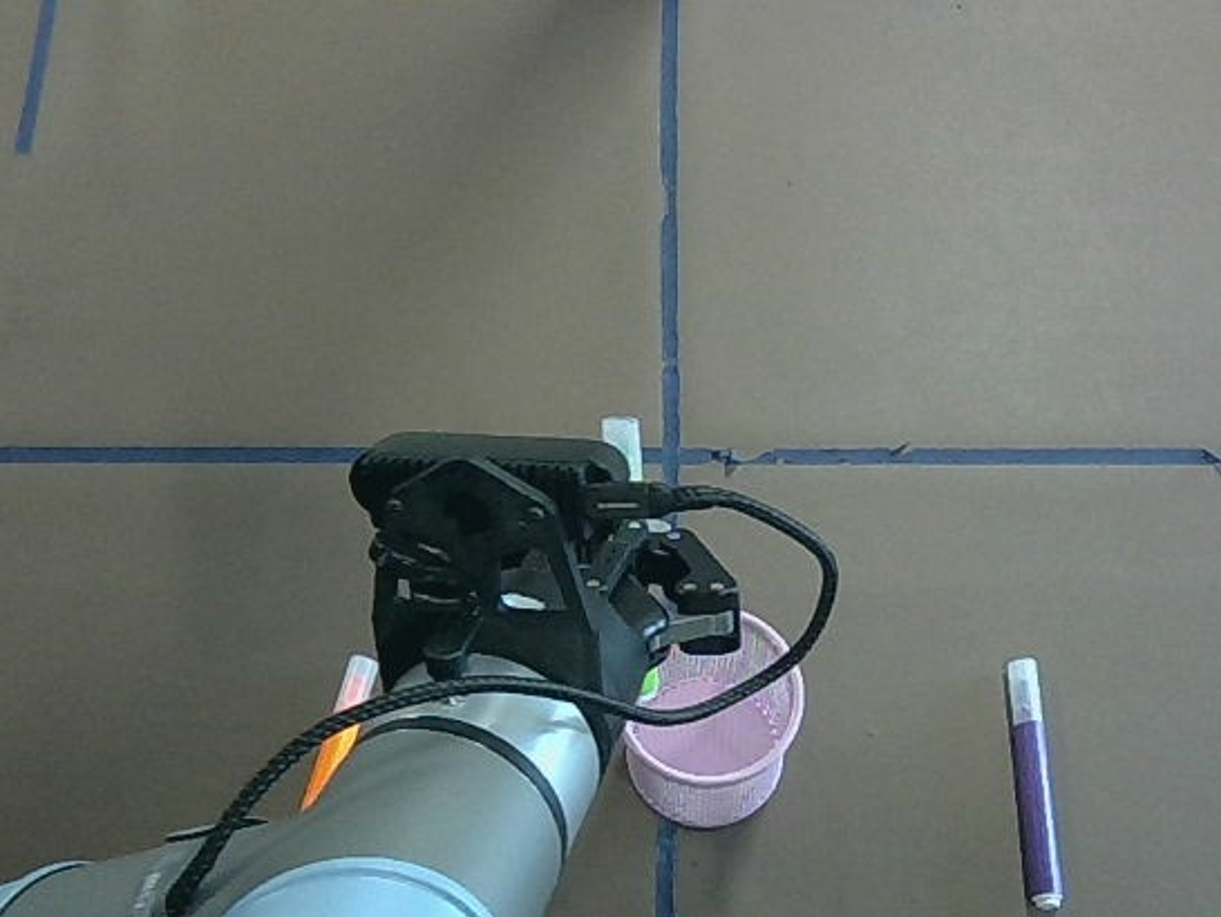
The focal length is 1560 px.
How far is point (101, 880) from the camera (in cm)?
45.2
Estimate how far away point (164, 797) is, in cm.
82.5
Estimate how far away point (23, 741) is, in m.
0.831
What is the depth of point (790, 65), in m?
0.995
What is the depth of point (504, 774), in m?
0.454
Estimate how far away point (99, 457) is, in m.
0.891
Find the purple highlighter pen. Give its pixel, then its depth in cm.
(1025, 678), 85.1 cm
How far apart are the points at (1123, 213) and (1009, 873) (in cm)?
42.1
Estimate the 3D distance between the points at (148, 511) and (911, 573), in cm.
43.2
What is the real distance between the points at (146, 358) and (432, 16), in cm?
29.7
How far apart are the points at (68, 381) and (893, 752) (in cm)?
51.8
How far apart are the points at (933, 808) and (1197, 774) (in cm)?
14.2
